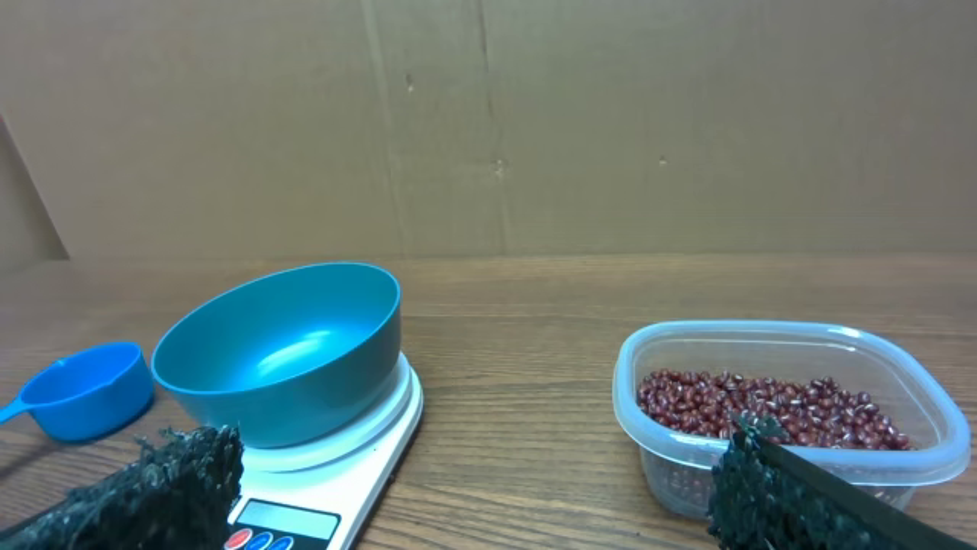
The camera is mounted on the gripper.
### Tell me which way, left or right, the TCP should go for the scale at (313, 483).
left

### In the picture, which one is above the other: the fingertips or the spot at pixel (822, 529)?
the fingertips

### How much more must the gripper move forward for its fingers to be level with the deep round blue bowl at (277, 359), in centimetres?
around 26.5 cm

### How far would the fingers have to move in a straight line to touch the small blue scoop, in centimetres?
around 43.5 cm

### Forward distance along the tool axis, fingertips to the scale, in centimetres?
around 15.3 cm

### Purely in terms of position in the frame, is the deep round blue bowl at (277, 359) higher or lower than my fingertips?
higher

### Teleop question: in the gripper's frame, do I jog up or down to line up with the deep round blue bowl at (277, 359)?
down

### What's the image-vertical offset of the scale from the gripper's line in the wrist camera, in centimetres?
down: 17.7 cm

